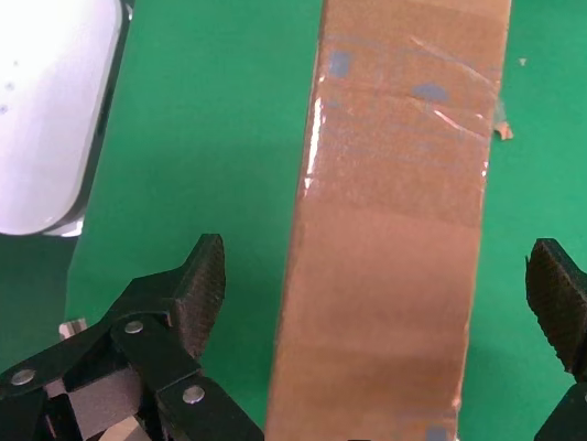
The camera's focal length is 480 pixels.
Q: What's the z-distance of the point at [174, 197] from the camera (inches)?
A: Approximately 13.8 in.
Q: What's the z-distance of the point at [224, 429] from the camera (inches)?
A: Approximately 3.0 in.
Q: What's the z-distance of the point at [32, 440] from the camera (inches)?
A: Approximately 3.1 in.
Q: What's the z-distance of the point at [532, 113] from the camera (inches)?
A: Approximately 13.1 in.
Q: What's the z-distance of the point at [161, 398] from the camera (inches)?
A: Approximately 3.3 in.
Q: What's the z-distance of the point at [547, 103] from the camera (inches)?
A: Approximately 13.1 in.
